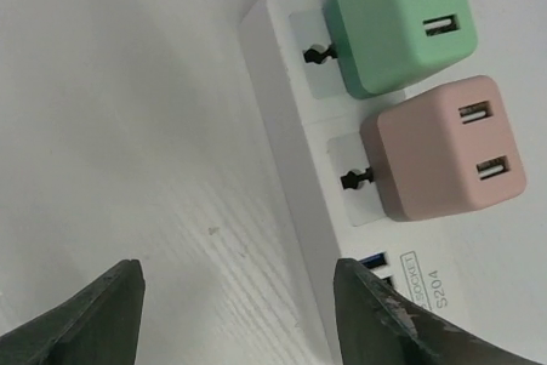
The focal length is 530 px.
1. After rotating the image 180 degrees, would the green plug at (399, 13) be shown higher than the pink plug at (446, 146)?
no
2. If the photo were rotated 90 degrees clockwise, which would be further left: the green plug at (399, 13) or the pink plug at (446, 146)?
the pink plug
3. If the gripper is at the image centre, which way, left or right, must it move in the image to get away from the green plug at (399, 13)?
left
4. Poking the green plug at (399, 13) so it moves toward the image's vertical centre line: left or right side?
right
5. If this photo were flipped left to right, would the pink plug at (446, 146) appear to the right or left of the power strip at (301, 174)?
left
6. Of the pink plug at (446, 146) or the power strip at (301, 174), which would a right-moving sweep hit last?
the pink plug
